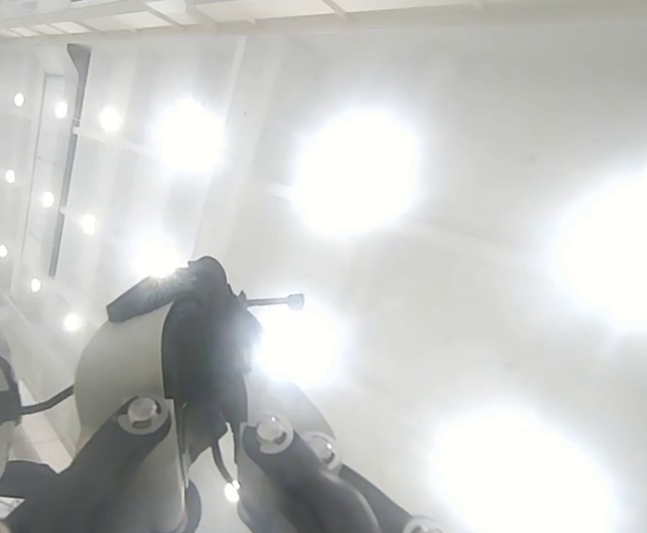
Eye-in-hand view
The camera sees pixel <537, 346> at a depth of 15.3 ft.
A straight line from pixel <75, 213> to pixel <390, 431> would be 17.3 ft long.
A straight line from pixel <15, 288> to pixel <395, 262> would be 17.6 ft long.
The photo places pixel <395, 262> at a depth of 16.4 ft.
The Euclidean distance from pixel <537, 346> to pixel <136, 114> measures 19.3 ft.
